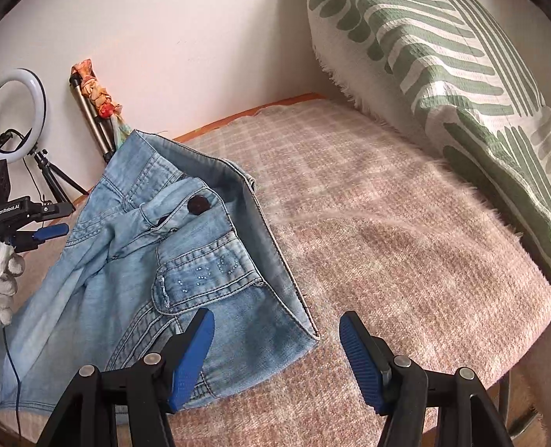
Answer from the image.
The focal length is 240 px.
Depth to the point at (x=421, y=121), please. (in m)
about 0.281 m
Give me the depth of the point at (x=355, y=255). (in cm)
about 18.7 cm
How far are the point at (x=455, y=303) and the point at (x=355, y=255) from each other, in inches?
about 3.6 in
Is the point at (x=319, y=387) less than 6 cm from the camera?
no
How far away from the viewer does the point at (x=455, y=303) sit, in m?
about 0.134 m
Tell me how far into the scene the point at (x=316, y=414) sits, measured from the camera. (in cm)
about 11.0 cm
